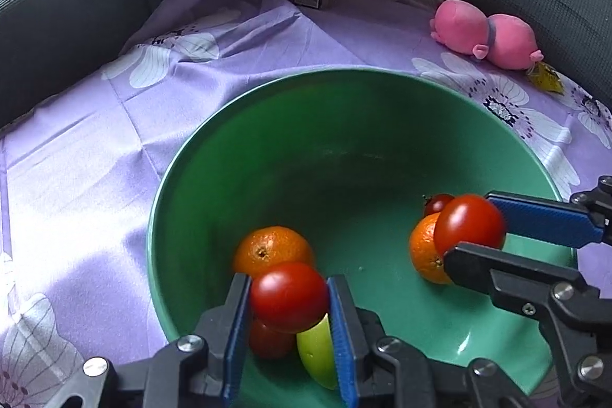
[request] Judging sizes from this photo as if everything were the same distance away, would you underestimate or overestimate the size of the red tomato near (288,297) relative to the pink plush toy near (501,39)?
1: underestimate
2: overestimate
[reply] 2: overestimate
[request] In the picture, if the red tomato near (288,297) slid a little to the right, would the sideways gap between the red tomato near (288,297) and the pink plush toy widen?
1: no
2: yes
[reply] 1: no
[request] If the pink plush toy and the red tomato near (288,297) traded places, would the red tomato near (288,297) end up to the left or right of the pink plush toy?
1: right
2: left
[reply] 1: right
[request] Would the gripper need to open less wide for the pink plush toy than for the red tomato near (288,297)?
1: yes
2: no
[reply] 2: no
